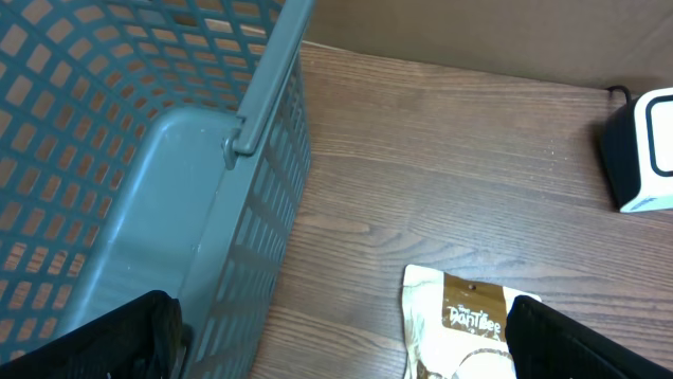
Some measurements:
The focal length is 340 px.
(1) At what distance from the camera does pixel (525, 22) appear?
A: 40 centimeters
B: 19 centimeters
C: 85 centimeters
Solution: A: 40 centimeters
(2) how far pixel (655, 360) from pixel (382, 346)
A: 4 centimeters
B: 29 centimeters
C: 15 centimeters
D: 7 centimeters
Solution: B: 29 centimeters
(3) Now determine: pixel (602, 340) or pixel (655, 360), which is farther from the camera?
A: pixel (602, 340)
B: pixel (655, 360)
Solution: B: pixel (655, 360)
